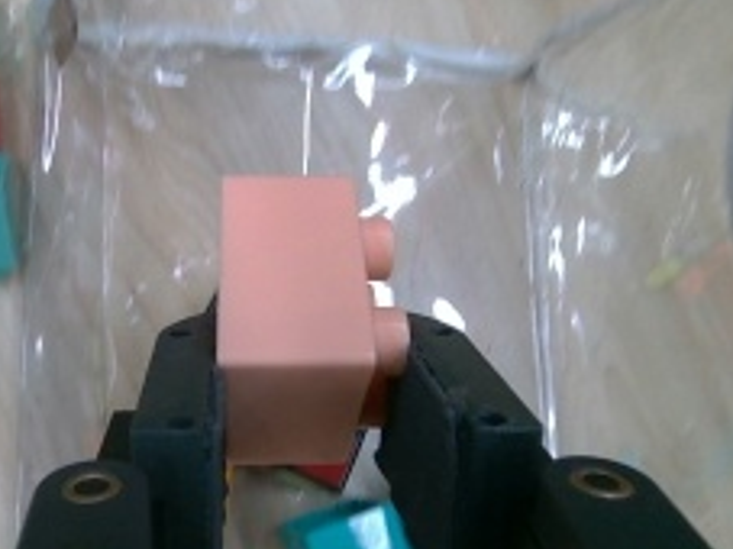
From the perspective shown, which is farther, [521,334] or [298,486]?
[521,334]

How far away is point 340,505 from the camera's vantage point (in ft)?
0.805

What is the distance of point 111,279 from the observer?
0.240 m

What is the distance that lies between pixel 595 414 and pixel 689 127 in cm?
13.8

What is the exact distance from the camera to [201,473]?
0.070 metres

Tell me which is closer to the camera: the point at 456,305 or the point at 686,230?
the point at 456,305

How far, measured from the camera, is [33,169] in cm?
23.9

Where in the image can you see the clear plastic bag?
[179,140]

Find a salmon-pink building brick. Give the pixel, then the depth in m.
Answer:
(295, 318), 0.087 m

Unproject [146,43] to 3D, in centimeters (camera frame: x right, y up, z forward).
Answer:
(-8.4, 8.8, 26.3)

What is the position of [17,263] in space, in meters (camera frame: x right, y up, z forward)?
(-0.121, 0.004, 0.229)

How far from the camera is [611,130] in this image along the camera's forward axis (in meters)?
0.328

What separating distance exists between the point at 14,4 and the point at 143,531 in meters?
0.253

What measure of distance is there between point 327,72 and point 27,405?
17.2cm

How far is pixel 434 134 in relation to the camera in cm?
29.8

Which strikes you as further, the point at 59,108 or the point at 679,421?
the point at 679,421

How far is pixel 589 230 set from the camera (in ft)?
1.026

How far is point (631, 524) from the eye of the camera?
67mm
